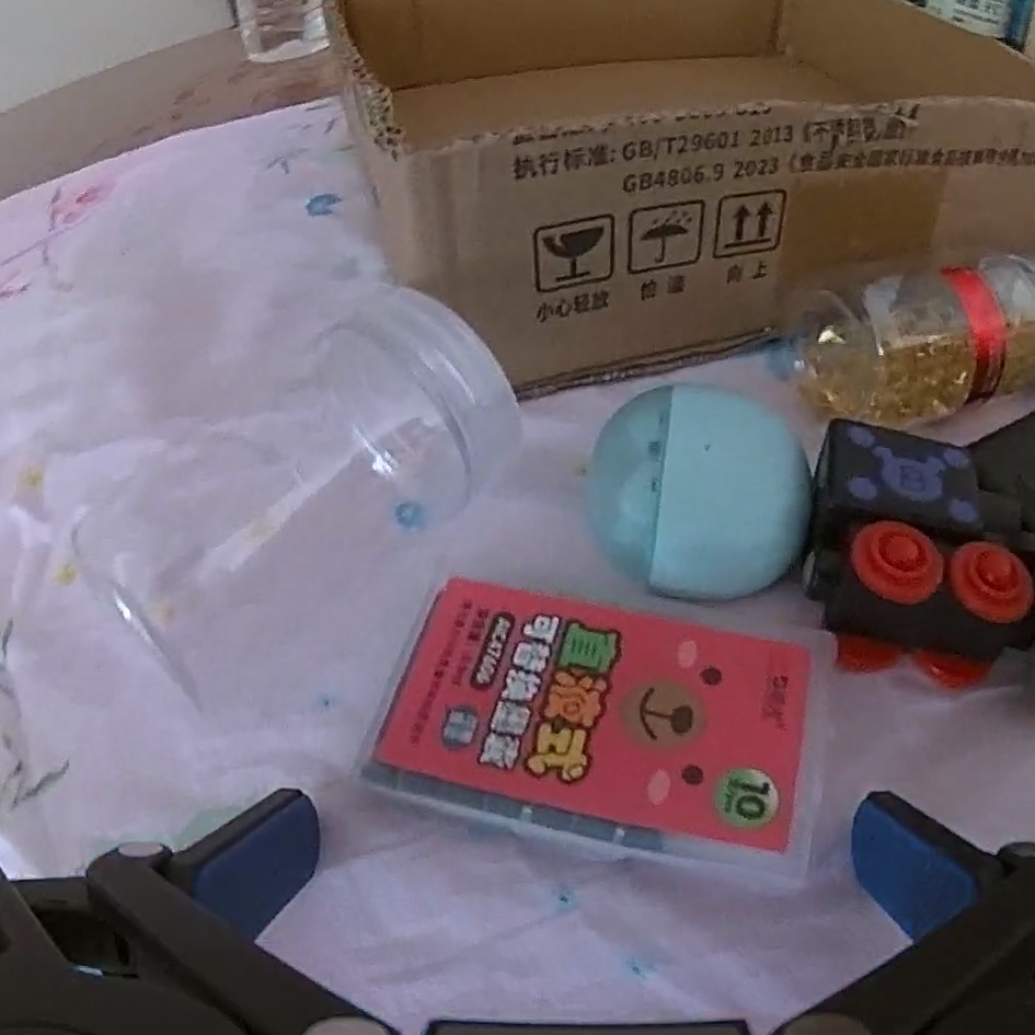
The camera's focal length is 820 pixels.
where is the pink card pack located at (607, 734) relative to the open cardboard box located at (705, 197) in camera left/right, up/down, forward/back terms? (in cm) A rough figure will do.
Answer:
left 3, down 12, back 3
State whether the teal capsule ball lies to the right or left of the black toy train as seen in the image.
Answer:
left
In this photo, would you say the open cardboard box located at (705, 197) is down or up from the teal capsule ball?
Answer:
up
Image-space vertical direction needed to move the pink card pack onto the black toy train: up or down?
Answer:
up
